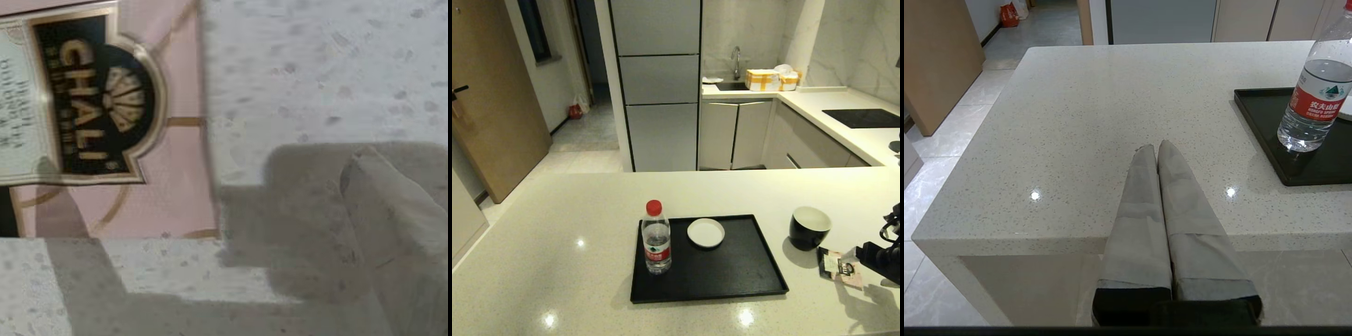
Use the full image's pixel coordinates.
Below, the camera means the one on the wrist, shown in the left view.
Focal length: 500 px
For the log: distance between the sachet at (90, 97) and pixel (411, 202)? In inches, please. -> Approximately 3 inches.
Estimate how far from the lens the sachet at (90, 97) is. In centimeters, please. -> Approximately 14 centimeters.
